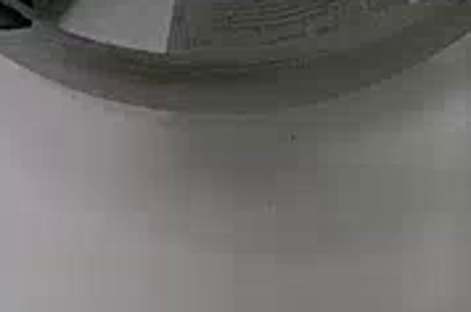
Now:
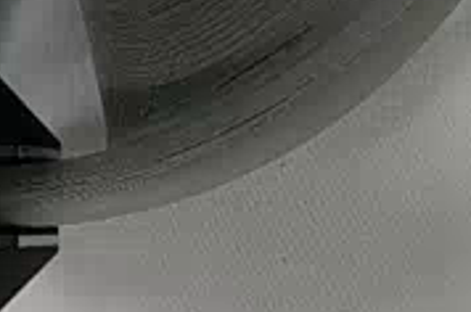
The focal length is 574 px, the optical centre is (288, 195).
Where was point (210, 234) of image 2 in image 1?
[218, 172]
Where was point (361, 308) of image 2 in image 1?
[314, 263]
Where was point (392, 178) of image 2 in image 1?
[368, 173]
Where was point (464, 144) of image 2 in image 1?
[429, 163]
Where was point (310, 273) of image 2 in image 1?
[284, 225]
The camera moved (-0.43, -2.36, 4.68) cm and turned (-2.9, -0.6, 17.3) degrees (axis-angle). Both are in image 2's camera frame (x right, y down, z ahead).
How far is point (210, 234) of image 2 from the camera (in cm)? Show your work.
In image 1: (218, 172)
Lens distortion: small
With the camera's turn undone = (218, 172) rotated by (2.9, 0.6, -17.3) degrees = (216, 164)
Shift in y = 164 − 234 = -70 px
Pixels from centre = 164 − 195 = -31 px
Depth = (focal length × move down − pixels from centre × move ahead) / shift = (574 × (-2.36) − (-31) × 4.68) / (-70) = (-1354.64 − (-145.08)) / (-70) = -1209.56 / (-70) = 17.3 cm
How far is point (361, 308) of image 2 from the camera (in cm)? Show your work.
In image 1: (314, 263)
Lens distortion: small
With the camera's turn undone = (314, 263) rotated by (2.9, 0.6, -17.3) degrees = (334, 223)
Shift in y = 223 − 308 = -85 px
Pixels from centre = 223 − 195 = 28 px
Depth = (focal length × move down − pixels from centre × move ahead) / shift = (574 × (-2.36) − 28 × 4.68) / (-85) = (-1354.64 − 131.04) / (-85) = -1485.68 / (-85) = 17.5 cm
